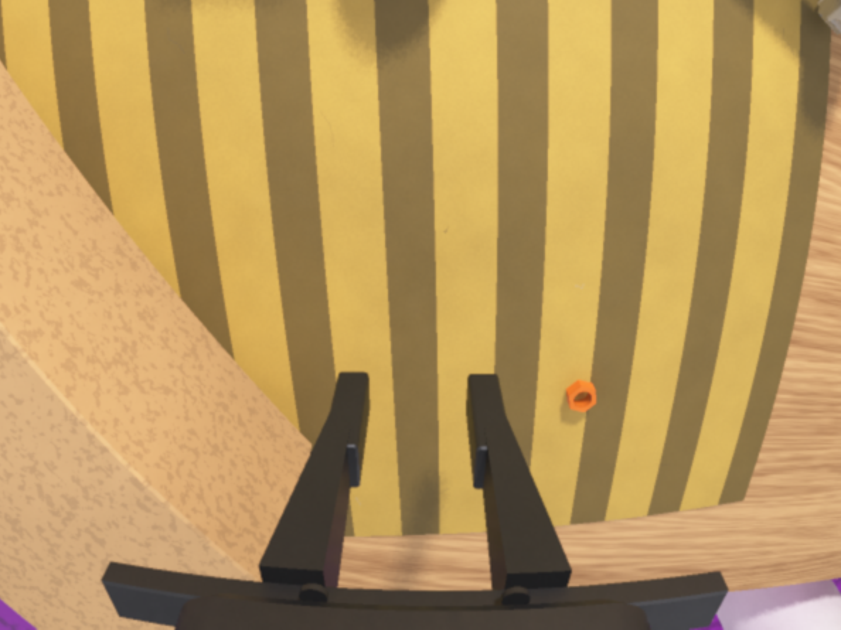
how do i move the hand so it points straight at the box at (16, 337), left/right and up/down
Reply in plain English.
Needs 92 mm left and 36 mm up to point at the box.
How far forward, along the gripper's axis, is the nut from the tips of the jaws? Tell me briefly.
33 mm along the approach axis.
How far are the gripper fingertips from the point at (824, 70)? Answer in a sentence.
That's about 174 mm.
In the wrist camera's image, what's the vertical gap between the nut and the gripper's pointing direction? Answer in a sentence.
Jog 27 mm down.
Is the gripper lined up with the point at (671, 360) to within 40 mm? Reply YES or NO.
NO
How far ahead, along the approach direction, is the point at (671, 360) from the gripper fingers? Tell me briefly.
37 mm forward.
distance left right from fingers to the nut? Tell me briefly.
Maybe 59 mm right.
